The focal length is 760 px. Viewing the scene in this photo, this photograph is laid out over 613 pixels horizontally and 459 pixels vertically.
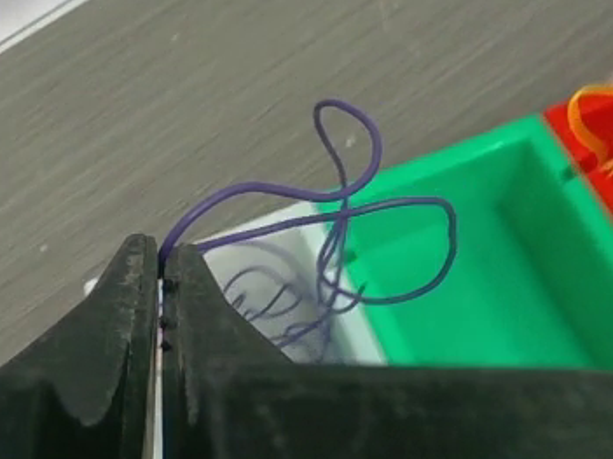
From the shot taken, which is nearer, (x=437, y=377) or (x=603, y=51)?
(x=437, y=377)

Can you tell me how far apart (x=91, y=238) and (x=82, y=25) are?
170 millimetres

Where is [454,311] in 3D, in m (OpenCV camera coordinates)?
(0.078, 0.044, 0.438)

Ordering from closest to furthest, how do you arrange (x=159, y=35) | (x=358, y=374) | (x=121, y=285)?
1. (x=358, y=374)
2. (x=121, y=285)
3. (x=159, y=35)

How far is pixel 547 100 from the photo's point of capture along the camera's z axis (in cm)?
49.1

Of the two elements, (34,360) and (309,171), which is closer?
(34,360)

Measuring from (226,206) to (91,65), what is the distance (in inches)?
5.85

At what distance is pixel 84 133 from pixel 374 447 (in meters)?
0.483

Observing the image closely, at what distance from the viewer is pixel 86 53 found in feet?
1.681

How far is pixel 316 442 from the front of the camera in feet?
0.112

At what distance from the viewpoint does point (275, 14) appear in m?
0.522

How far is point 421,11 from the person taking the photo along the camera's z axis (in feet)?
1.705

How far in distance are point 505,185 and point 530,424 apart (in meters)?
0.407

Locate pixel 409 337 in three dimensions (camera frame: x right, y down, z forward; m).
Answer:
(0.053, 0.058, 0.432)

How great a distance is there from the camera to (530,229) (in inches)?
16.97

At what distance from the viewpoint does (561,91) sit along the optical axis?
0.493 m

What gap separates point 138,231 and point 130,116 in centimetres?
8.5

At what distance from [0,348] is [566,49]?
15.64 inches

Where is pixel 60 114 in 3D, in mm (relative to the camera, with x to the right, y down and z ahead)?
(-168, -78, 494)

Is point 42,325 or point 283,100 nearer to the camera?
point 42,325

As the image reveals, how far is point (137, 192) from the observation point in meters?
0.470

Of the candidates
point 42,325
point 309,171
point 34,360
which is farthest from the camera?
point 309,171

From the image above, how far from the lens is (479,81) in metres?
0.497
